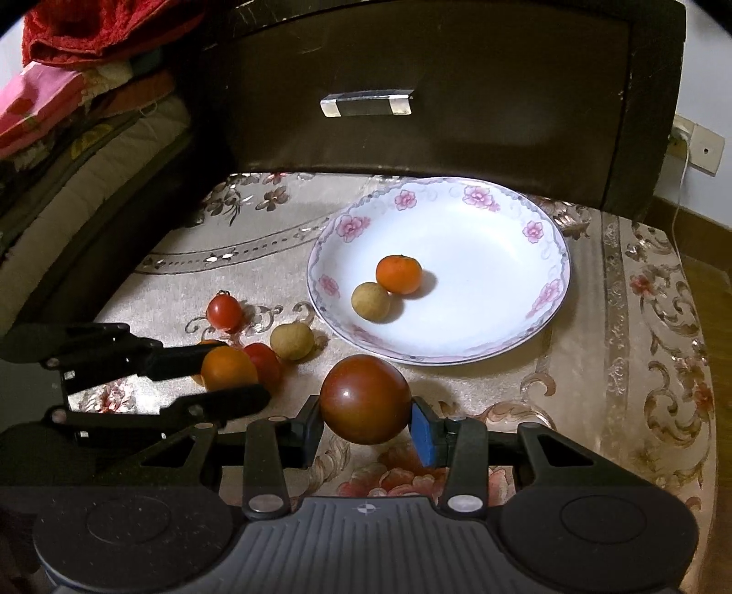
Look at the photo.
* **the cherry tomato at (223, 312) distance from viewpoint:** 24cm
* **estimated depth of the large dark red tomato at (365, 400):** 13cm
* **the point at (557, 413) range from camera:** 17cm
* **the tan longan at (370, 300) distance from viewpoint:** 21cm
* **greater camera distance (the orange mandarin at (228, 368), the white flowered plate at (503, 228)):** the white flowered plate
